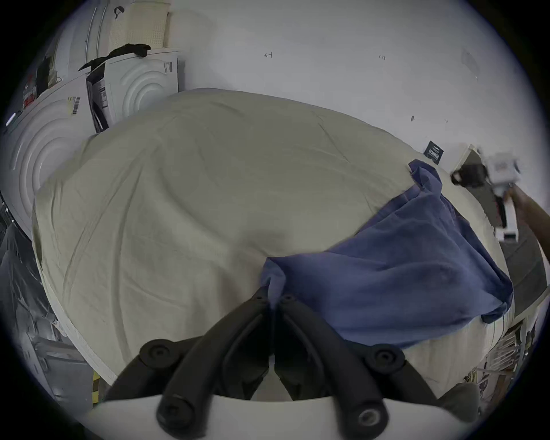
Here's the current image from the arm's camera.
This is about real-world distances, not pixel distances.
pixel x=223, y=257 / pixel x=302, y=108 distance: 687 mm.
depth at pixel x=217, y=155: 230 mm.
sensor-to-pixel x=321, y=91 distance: 738 mm.
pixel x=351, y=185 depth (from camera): 237 mm.
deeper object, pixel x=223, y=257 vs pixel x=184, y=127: Pixel x=184, y=127.
